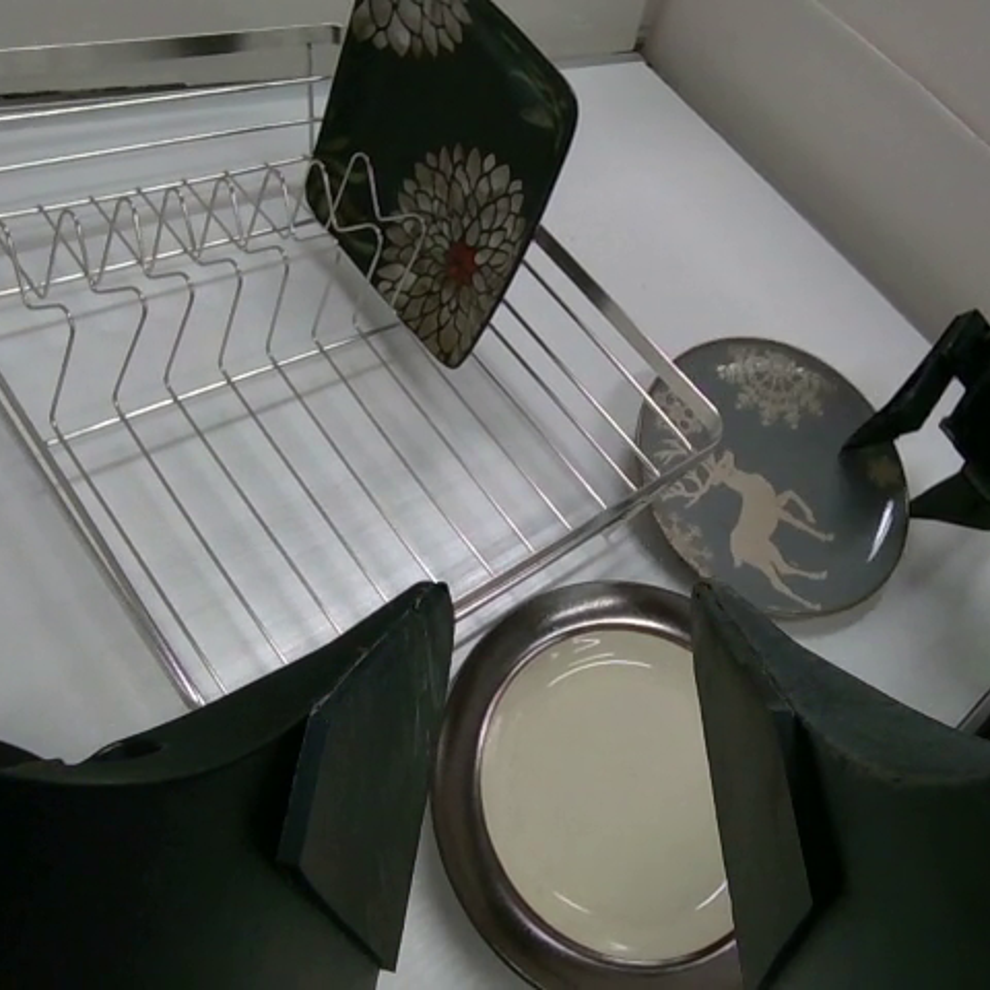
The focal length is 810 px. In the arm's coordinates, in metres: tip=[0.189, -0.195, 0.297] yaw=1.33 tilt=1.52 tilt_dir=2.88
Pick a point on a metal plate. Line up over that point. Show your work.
Metal plate: pixel (533, 947)
Going straight down, the gripper lands at: (395, 887)
Error right in the image ≈ 0.063 m
Error up in the image ≈ -0.024 m
Image right, in the arm's axes = (cos(yaw), sin(yaw)) = (cos(1.33), sin(1.33)) = (0.238, 0.971)
Image up, in the arm's axes = (-sin(yaw), cos(yaw)) = (-0.971, 0.238)
Move = error right * image right + error up * image up = 0.063 * (0.238, 0.971) + (-0.024) * (-0.971, 0.238) = (0.038, 0.055) m
Goal = tip + move = (0.189, -0.195) + (0.038, 0.055) = (0.227, -0.140) m
Length of the move = sqrt(0.038^2 + 0.055^2) = 0.067 m
Already lined up (within 0.02 m)? 0.067 >= 0.02, so no
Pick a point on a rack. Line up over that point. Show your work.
Rack: pixel (256, 452)
Going straight down, the gripper lands at: (395, 887)
Error right in the image ≈ -0.114 m
Error up in the image ≈ 0.228 m
Image right, in the arm's axes = (cos(yaw), sin(yaw)) = (cos(1.33), sin(1.33)) = (0.238, 0.971)
Image up, in the arm's axes = (-sin(yaw), cos(yaw)) = (-0.971, 0.238)
Move = error right * image right + error up * image up = -0.114 * (0.238, 0.971) + 0.228 * (-0.971, 0.238) = (-0.249, -0.056) m
Goal = tip + move = (0.189, -0.195) + (-0.249, -0.056) = (-0.060, -0.251) m
Length of the move = sqrt((-0.249)^2 + (-0.056)^2) = 0.255 m
Already lined up (within 0.02 m)? 0.255 >= 0.02, so no
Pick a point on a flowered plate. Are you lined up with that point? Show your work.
Flowered plate: pixel (444, 102)
Going straight down, the gripper lands at: (395, 887)
Error right in the image ≈ -0.046 m, ignoring height (the point only appears right of the landing spot because of the viewpoint)
Error up in the image ≈ 0.391 m
Image right, in the arm's axes = (cos(yaw), sin(yaw)) = (cos(1.33), sin(1.33)) = (0.238, 0.971)
Image up, in the arm's axes = (-sin(yaw), cos(yaw)) = (-0.971, 0.238)
Move = error right * image right + error up * image up = -0.046 * (0.238, 0.971) + 0.391 * (-0.971, 0.238) = (-0.391, 0.048) m
Goal = tip + move = (0.189, -0.195) + (-0.391, 0.048) = (-0.202, -0.147) m
Length of the move = sqrt((-0.391)^2 + 0.048^2) = 0.394 m
Lined up (within 0.02 m)? 0.394 >= 0.02, so no
